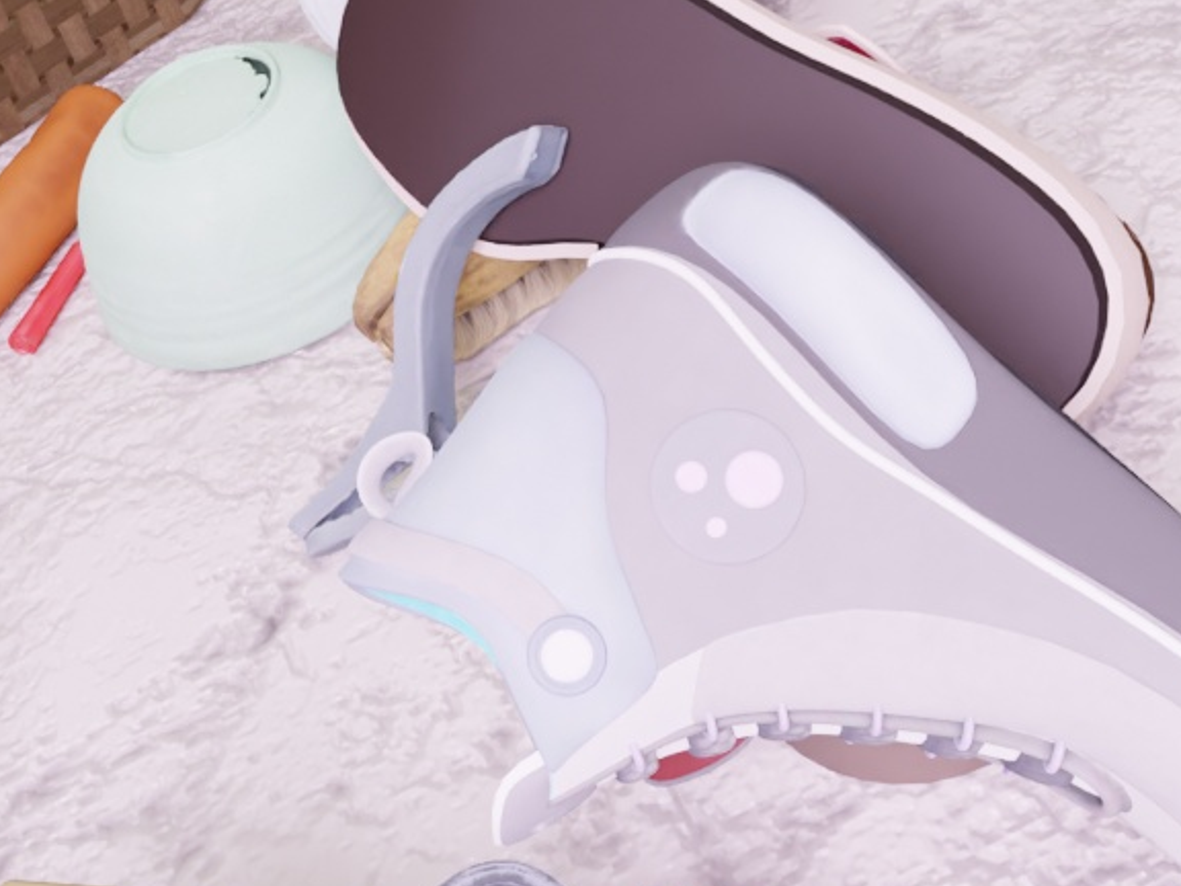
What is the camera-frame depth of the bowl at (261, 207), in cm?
74.2
